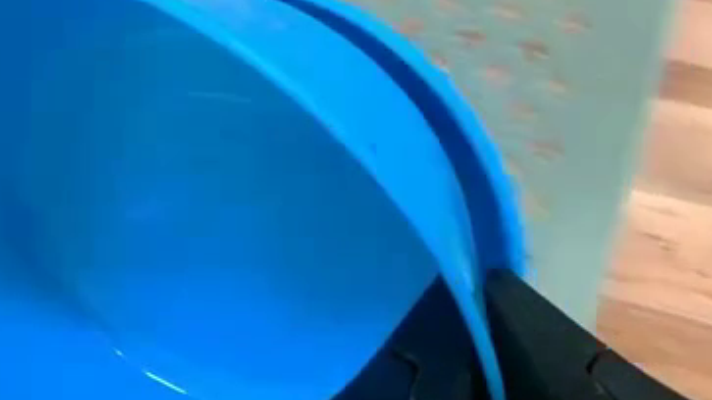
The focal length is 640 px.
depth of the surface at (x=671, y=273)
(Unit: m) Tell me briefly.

The camera is separated from the surface at (x=671, y=273) by 0.292 m.

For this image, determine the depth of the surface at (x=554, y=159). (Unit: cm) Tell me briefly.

In this image, the depth of the surface at (x=554, y=159) is roughly 16.1 cm.

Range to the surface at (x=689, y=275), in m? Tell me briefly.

Measured from the camera, the surface at (x=689, y=275) is 0.290 m away.

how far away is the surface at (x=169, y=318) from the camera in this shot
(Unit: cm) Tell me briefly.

From the lens, the surface at (x=169, y=318) is about 15.0 cm away.

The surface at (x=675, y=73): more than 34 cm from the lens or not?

nope

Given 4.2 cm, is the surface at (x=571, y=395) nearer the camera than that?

nope

